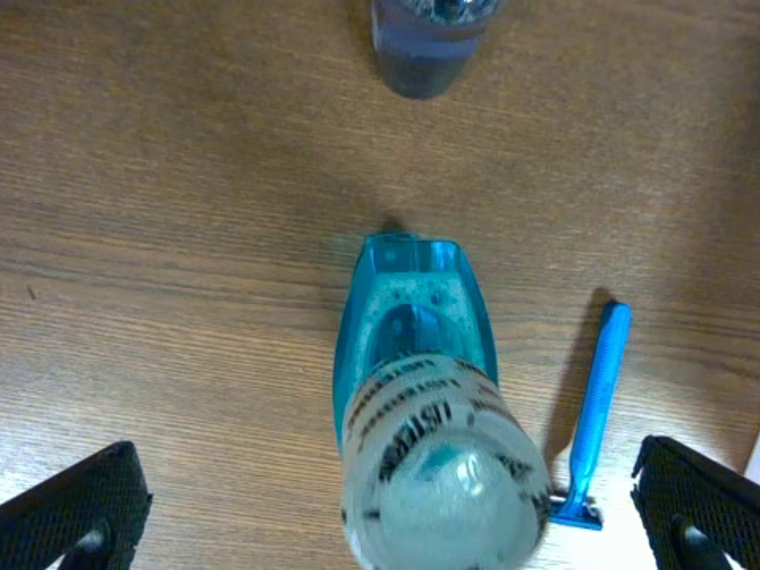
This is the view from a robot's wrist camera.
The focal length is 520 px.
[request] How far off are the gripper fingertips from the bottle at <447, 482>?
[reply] That's about 27 mm.
